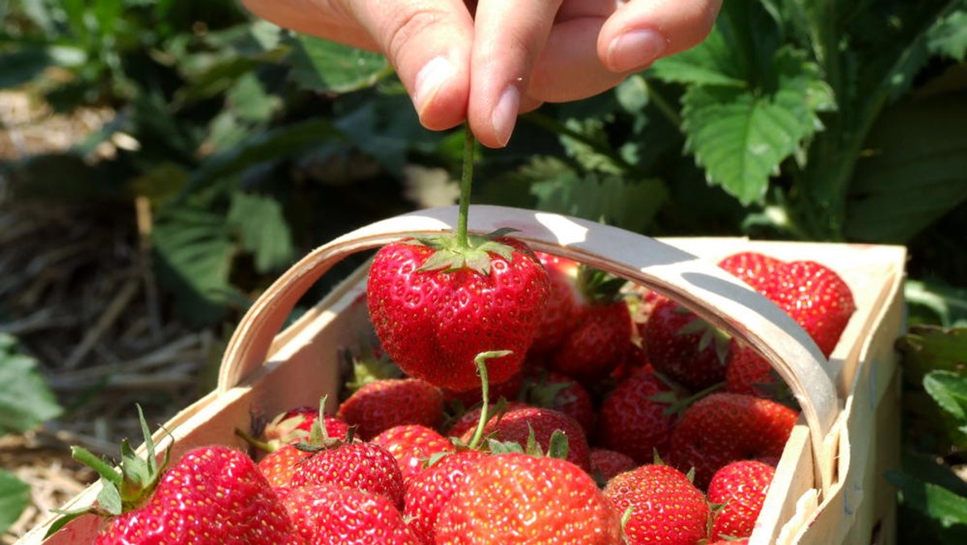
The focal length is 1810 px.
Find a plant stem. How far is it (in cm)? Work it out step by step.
Pixel: (465, 191)
Edge pixels: (461, 247), (469, 126)
Apparent size = √((469 - 461)² + (247 - 126)²) = 121 px
True size ≈ 2.6 cm
Depth = focal length · true size / apparent size = 1810 · 2.6 / 121 = 38.9 cm
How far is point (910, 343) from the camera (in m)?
0.50
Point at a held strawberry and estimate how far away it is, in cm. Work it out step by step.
Pixel: (458, 299)
Edge pixels: (403, 369), (506, 230)
Apparent size = √((506 - 403)² + (369 - 230)²) = 173 px
True size ≈ 3.8 cm
Depth = focal length · true size / apparent size = 1810 · 3.8 / 173 = 39.8 cm
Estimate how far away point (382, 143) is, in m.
0.67
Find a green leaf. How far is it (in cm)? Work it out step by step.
Pixel: (755, 125)
Edge pixels: (703, 165), (817, 75)
Apparent size = √((817 - 703)² + (165 - 75)²) = 145 px
True size ≈ 4.5 cm
Depth = focal length · true size / apparent size = 1810 · 4.5 / 145 = 56.2 cm
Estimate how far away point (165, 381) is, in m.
0.74
